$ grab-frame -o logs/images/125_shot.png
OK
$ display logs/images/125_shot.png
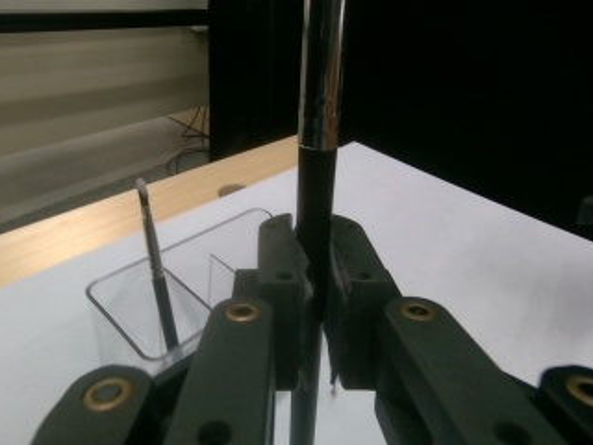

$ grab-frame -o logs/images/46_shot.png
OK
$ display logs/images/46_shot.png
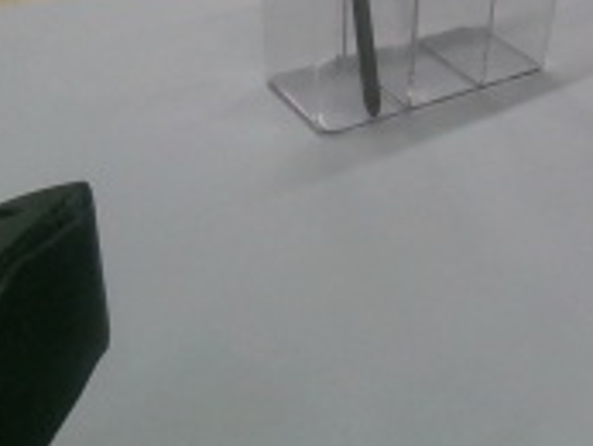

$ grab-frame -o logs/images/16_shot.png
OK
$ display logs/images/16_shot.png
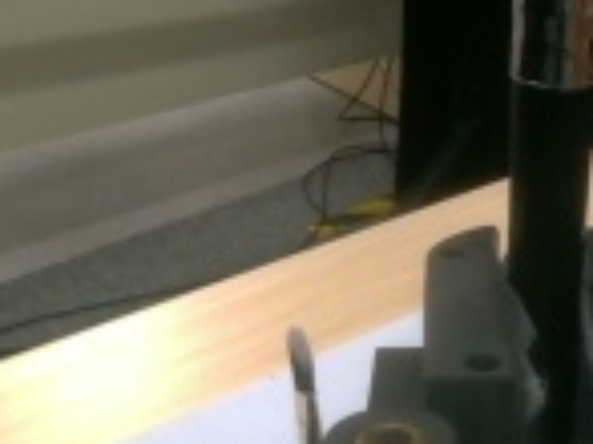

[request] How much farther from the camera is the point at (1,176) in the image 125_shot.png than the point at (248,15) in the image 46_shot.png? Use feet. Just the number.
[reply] 3.3
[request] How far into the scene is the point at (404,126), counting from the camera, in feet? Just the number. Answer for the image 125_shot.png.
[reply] 3.8
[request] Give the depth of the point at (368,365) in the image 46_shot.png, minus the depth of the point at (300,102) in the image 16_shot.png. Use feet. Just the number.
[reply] -6.3
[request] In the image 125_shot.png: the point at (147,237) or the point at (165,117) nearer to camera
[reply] point at (147,237)
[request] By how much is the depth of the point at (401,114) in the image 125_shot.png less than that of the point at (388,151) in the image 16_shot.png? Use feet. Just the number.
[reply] 3.2
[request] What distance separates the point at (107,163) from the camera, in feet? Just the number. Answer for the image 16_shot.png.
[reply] 6.1
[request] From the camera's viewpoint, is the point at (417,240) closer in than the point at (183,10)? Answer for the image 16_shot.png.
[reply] Yes
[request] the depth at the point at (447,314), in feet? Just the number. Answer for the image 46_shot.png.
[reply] 0.8
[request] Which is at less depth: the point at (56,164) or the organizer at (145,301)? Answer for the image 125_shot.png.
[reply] organizer at (145,301)
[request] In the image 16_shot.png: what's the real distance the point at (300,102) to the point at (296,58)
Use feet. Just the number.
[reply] 1.2
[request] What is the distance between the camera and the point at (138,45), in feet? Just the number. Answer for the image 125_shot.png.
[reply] 4.8
